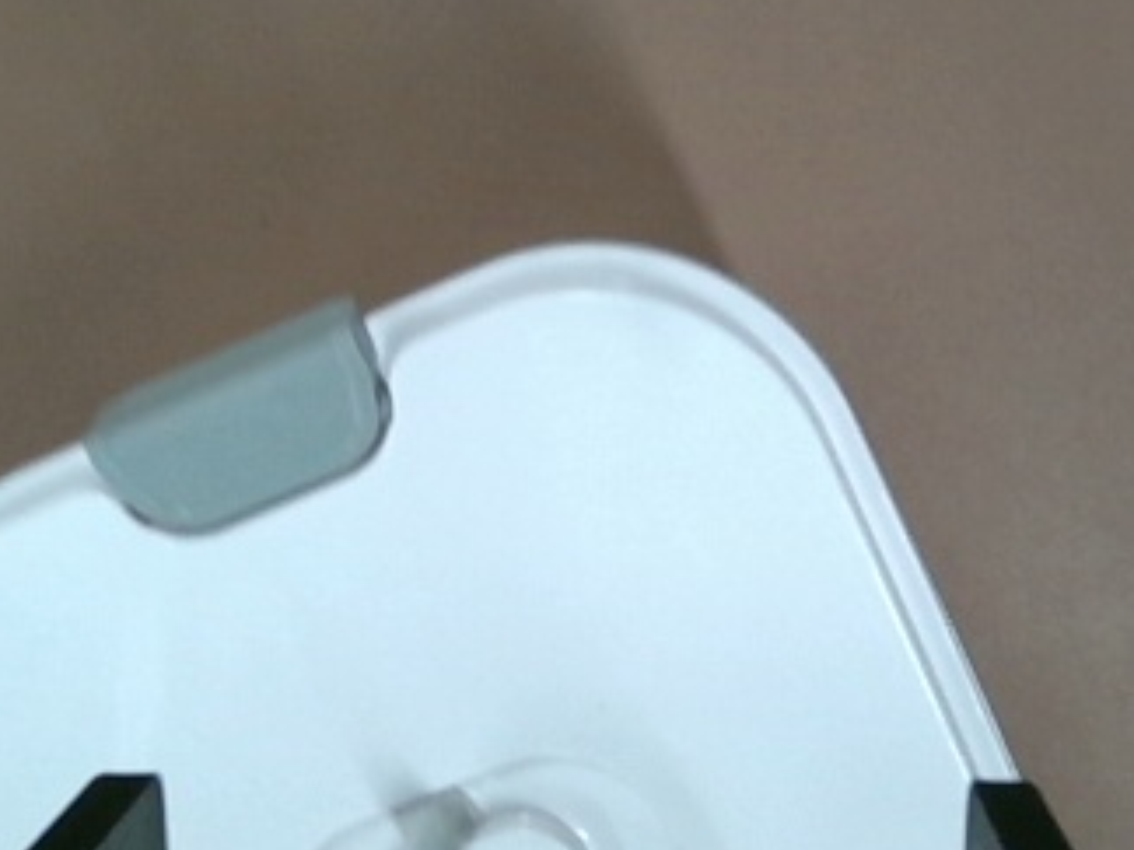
Prompt: If the frame were rotated by one half-turn, where would the lid sit relative to the grey clip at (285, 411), right or left?
Response: left

Prompt: Which way, left or right in the camera view, would the lid need to slide to close the horizontal gap with the grey clip?
Response: left

Prompt: Printing this photo line by line beginning at the top, would the grey clip start printing later than the lid?
Response: no

Prompt: Measuring distance in pixels from the image's bottom edge, which of the lid or the grey clip is farther?
Response: the grey clip

